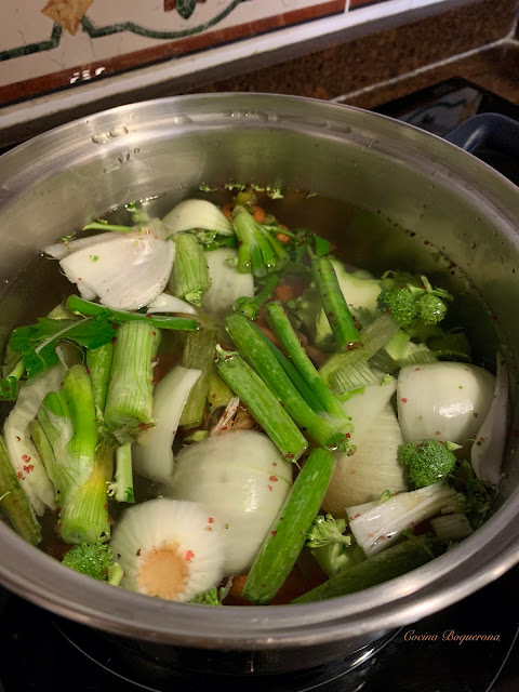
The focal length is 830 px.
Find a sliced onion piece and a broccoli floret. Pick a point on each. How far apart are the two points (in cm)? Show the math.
Sliced onion piece: pixel (235, 489), depth ≈ 38.8 cm
Broccoli floret: pixel (412, 300), depth ≈ 45.8 cm
Difference in the image plane ≈ 13.3 cm
Depth difference = 45.8 − 38.8 = 7.0 cm
Total distance = √(difference in the image plane² + depth difference²) = √(13.3² + 7.0²) = 15.0 cm
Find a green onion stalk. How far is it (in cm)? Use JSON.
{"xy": [75, 458], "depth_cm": 38.5}
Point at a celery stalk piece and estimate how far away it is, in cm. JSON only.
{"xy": [290, 529], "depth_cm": 37.9}
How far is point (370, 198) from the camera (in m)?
0.486
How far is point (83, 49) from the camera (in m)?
0.473
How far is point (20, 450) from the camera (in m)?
0.395
